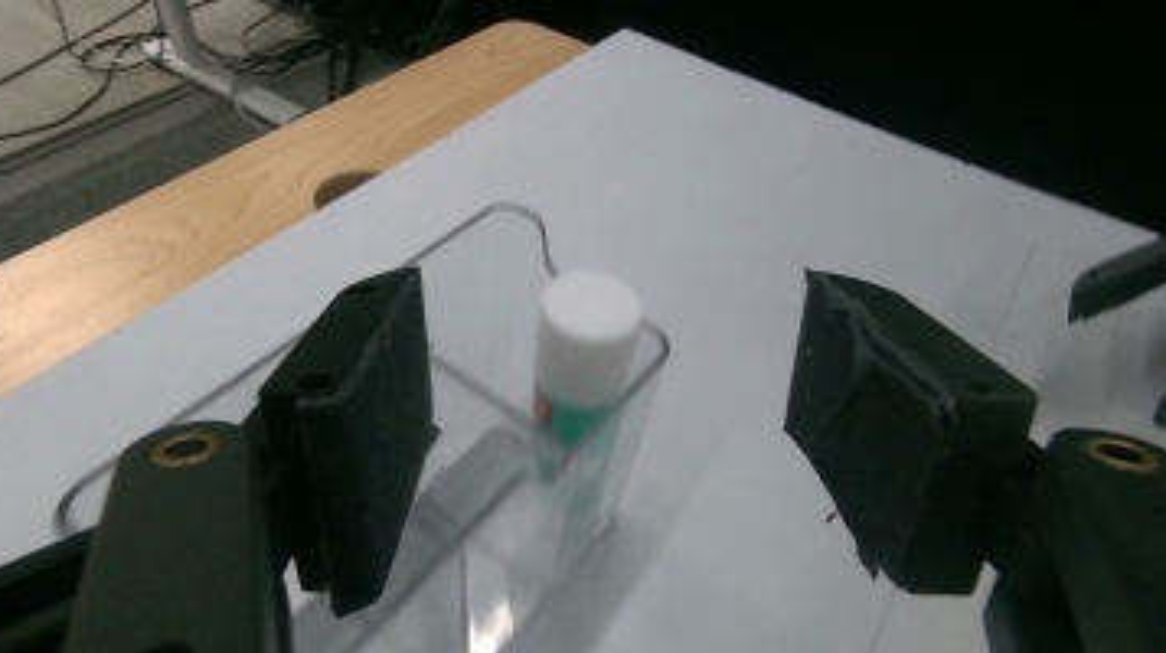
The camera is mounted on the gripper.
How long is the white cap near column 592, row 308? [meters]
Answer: about 0.035 m
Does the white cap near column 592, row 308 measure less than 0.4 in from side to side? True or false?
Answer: false
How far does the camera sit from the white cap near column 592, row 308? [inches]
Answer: about 7.3 in
